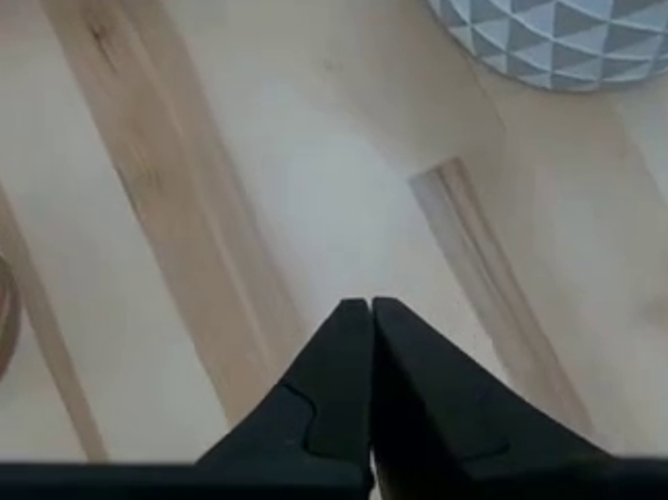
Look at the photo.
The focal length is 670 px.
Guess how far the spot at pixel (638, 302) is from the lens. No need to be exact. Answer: 24 cm.
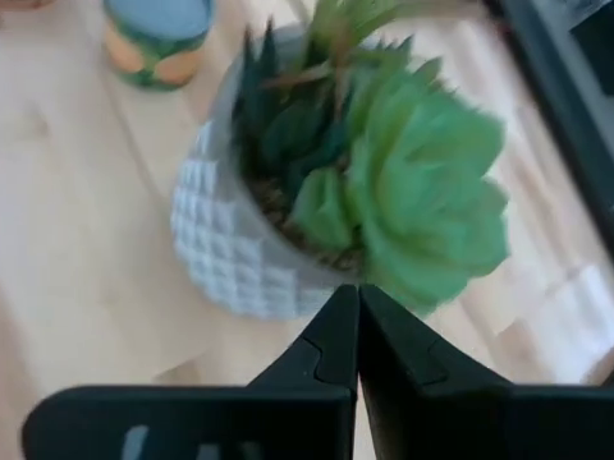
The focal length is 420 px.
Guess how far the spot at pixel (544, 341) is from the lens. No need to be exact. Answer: 39 cm.
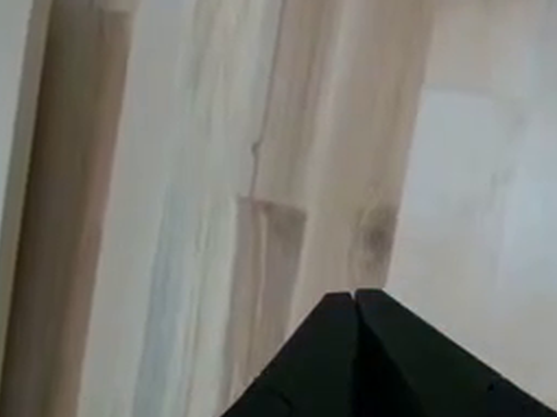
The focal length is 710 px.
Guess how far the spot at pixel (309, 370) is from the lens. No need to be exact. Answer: 8 cm.
